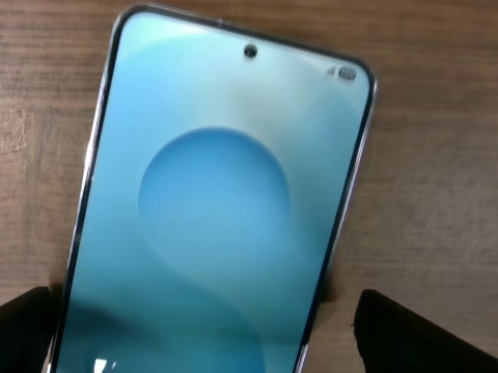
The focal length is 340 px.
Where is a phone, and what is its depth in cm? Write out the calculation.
Position in the image: (233, 107)
Edges: (83, 184), (335, 237)
Span in pixels = sqrt((335 - 83)^2 + (237 - 184)^2) = 258 px
Actual span ≈ 7.1 cm
Depth = focal length * actual span / span in pixels = 340 * 7.1 / 258 = 9.4 cm
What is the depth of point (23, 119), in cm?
9.3
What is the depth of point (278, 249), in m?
0.094
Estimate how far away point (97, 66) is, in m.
0.092
